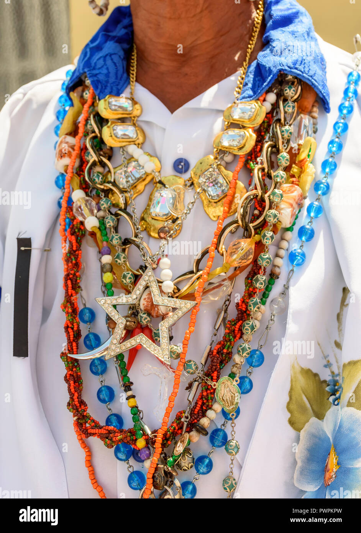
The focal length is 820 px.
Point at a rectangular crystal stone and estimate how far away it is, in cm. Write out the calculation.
Location: (213, 183)
Opposite edges: (206, 170), (220, 197)
Span in the image = sqrt((220 - 206)**2 + (197 - 170)**2) = 30 px
Real span ~ 2.6 cm
Distance from the camera = focal length * real span / span in the image = 820 * 2.6 / 30 = 71.1 cm
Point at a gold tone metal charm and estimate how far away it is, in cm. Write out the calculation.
Location: (215, 186)
Opposite edges: (201, 158), (229, 216)
Span in the image = sqrt((229 - 201)**2 + (216 - 158)**2) = 64 px
Real span ~ 5.3 cm
Distance from the camera = focal length * real span / span in the image = 820 * 5.3 / 64 = 67.9 cm
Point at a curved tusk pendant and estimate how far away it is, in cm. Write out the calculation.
Location: (93, 352)
Opposite edges: (69, 356), (109, 347)
Span in the image = sqrt((109 - 69)**2 + (356 - 347)**2) = 41 px
Real span ~ 3.3 cm
Distance from the camera = focal length * real span / span in the image = 820 * 3.3 / 41 = 66.0 cm
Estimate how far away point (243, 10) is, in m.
0.713
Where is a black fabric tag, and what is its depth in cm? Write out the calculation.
Location: (21, 298)
Opposite edges: (19, 356), (23, 239)
Span in the image = sqrt((23 - 19)**2 + (356 - 239)**2) = 117 px
Real span ~ 9.9 cm
Distance from the camera = focal length * real span / span in the image = 820 * 9.9 / 117 = 69.4 cm
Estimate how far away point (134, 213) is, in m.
0.689
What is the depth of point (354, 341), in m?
0.635
